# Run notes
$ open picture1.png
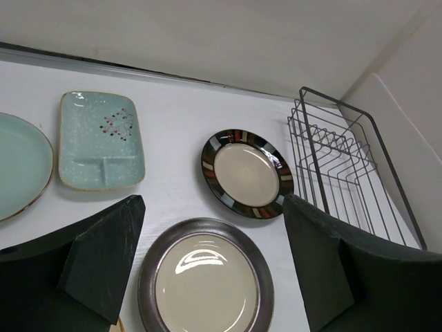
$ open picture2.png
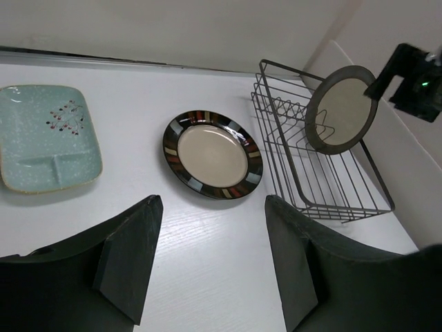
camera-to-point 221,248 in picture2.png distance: 0.47 meters
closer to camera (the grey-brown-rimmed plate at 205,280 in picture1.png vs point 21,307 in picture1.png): point 21,307 in picture1.png
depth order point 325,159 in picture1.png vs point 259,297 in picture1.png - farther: point 325,159 in picture1.png
